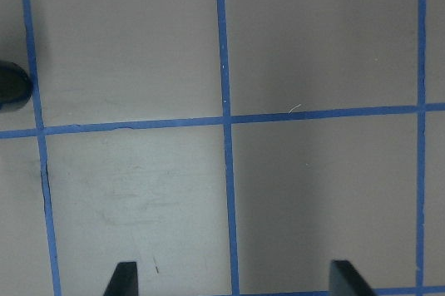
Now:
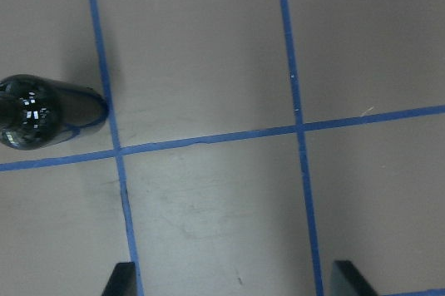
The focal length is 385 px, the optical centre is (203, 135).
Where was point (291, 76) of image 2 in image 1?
[222, 67]
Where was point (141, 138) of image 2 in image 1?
[65, 118]
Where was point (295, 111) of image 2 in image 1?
[223, 102]
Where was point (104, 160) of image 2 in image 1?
[26, 139]
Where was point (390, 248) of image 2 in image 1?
[307, 246]
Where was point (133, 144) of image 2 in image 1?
[57, 124]
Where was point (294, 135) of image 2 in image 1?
[221, 126]
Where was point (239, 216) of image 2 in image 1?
[160, 205]
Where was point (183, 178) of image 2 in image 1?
[106, 162]
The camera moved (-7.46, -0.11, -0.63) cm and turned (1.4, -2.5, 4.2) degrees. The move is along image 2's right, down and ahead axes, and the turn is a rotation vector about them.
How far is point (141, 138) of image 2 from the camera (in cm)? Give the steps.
In image 1: (65, 118)
Lens distortion: small
Without the rotation = (65, 118) rotated by (-1.4, 2.5, -4.2) degrees = (83, 137)
Shift in x = 83 − 141 = -58 px
Pixels from centre = 83 − 203 = -120 px
Depth = (focal length × move right − pixels from centre × move ahead) ÷ shift = (385 × (-7.46) − (-120) × (-0.63)) ÷ (-58) = (-2872.1 − 75.6) ÷ (-58) = -2947.7 ÷ (-58) = 50.8 cm
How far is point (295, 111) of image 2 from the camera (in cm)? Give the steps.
In image 1: (223, 102)
Lens distortion: small
Without the rotation = (223, 102) rotated by (-1.4, 2.5, -4.2) degrees = (238, 109)
Shift in x = 238 − 295 = -57 px
Pixels from centre = 238 − 203 = 35 px
Depth = (focal length × move right − pixels from centre × move ahead) ÷ shift = (385 × (-7.46) − 35 × (-0.63)) ÷ (-57) = (-2872.1 − (-22.05)) ÷ (-57) = -2850.05 ÷ (-57) = 50.0 cm
